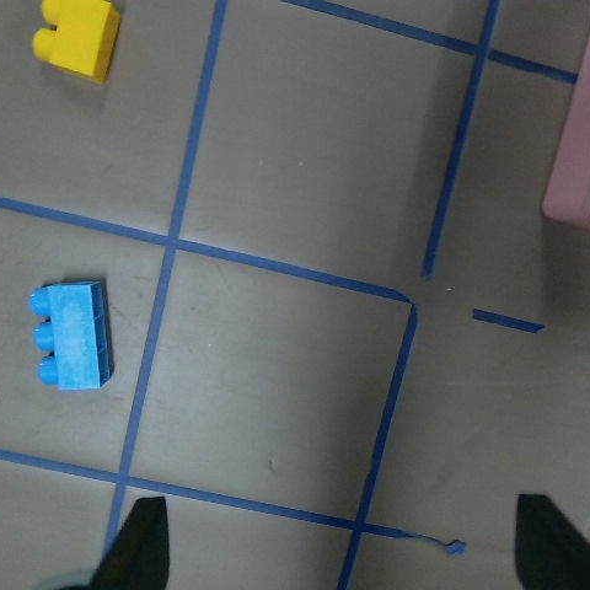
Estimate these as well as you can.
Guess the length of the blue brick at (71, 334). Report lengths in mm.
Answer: ~94 mm
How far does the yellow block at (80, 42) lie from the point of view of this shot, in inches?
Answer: ~18.7 in
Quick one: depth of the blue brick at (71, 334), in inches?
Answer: ~19.9 in
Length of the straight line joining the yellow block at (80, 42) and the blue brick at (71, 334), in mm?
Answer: ~248 mm
